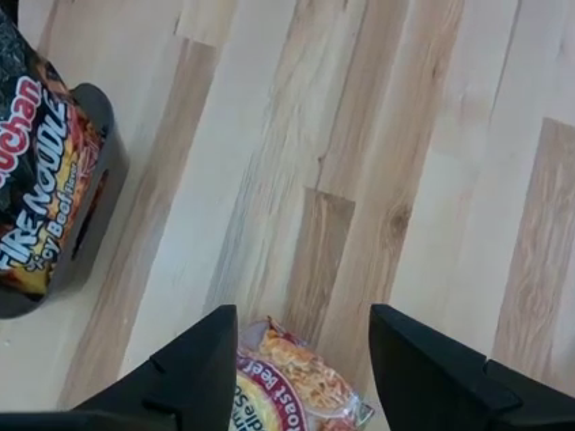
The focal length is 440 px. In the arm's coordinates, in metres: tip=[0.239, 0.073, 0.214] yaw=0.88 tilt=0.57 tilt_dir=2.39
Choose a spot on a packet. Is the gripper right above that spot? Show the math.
Packet: at (286, 416)
Where the gripper would land: (267, 341)
Offset right in the picture ~ 0.012 m
Offset up in the picture ~ -0.047 m
Picture right, in the arm's axes = (cos(yaw), sin(yaw)) = (cos(0.88), sin(0.88)) = (0.637, 0.771)
Picture up, in the arm's axes = (-sin(yaw), cos(yaw)) = (-0.771, 0.637)
Move = offset right * picture right + offset up * picture up = 0.012 * (0.637, 0.771) + (-0.047) * (-0.771, 0.637) = (0.044, -0.021) m
Target = tip + move = (0.239, 0.073) + (0.044, -0.021) = (0.283, 0.052) m
Length of the move = sqrt(0.044**2 + (-0.021)**2) = 0.049 m
Lined up (within 0.02 m)? 0.049 >= 0.02, so no
